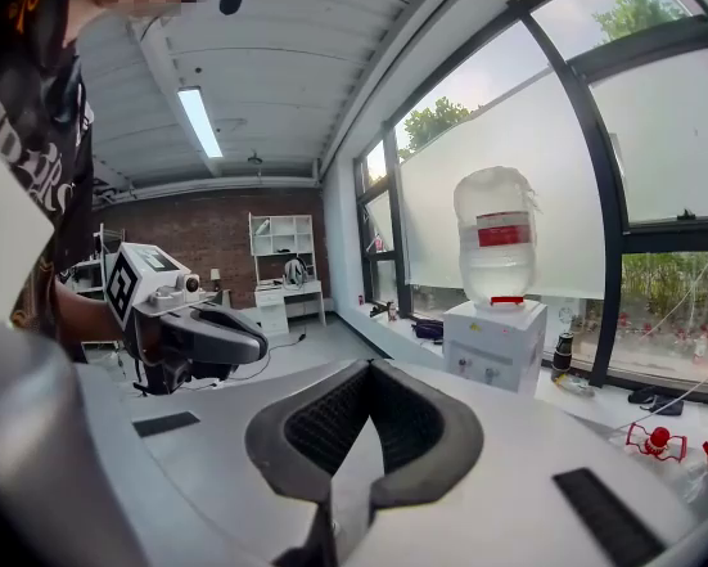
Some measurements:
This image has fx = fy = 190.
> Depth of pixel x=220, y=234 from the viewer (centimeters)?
~294.6 cm.
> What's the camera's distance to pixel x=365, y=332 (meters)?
~2.349 m.
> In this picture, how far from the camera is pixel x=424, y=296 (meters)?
~1.816 m.
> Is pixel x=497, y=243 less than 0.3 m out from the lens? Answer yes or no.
No.
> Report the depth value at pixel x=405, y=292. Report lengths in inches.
~77.9 in.
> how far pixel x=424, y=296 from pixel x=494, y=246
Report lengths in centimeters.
~135.0 cm.
